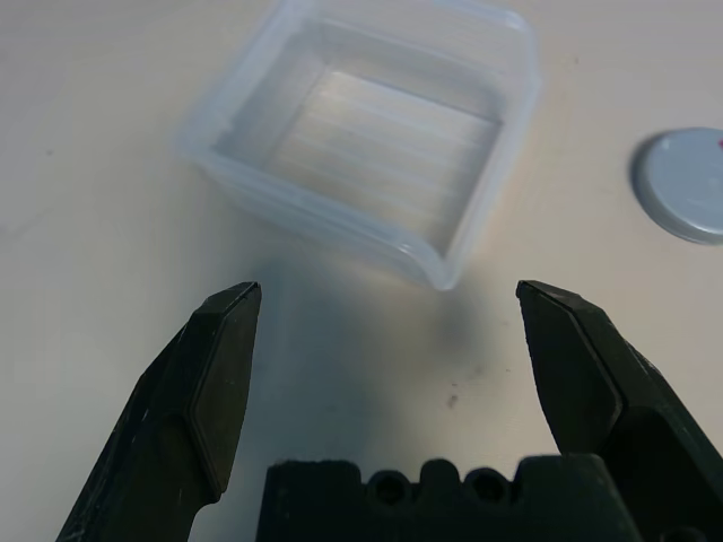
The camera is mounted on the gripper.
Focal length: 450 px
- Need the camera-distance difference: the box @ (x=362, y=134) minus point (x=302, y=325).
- Approximately 1.0 inches.
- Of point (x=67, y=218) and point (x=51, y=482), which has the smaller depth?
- It's point (x=51, y=482).
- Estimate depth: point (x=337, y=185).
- Roughly 6.3 inches.
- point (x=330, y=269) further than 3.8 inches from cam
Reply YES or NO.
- YES
